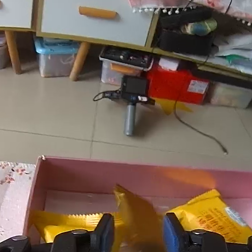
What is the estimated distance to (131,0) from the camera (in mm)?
796

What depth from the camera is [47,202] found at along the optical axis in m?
0.228

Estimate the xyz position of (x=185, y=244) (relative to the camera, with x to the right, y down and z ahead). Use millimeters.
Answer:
(23, 45, 95)

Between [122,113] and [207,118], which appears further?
[207,118]

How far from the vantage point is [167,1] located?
798 millimetres

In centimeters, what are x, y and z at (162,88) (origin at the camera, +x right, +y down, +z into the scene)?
(13.6, -14.0, 100.5)

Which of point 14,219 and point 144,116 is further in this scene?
point 144,116

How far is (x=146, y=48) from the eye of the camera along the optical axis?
3.000ft

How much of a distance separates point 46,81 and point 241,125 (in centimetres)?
77.7

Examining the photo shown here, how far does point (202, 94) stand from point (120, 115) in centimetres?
35.1

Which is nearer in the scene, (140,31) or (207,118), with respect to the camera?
(140,31)

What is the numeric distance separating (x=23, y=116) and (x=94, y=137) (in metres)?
0.239

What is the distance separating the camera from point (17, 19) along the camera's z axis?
814mm

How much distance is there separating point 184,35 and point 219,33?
0.580 ft

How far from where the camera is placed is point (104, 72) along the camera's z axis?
1011 millimetres

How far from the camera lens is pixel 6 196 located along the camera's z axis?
0.767 ft

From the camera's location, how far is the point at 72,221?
0.619 feet
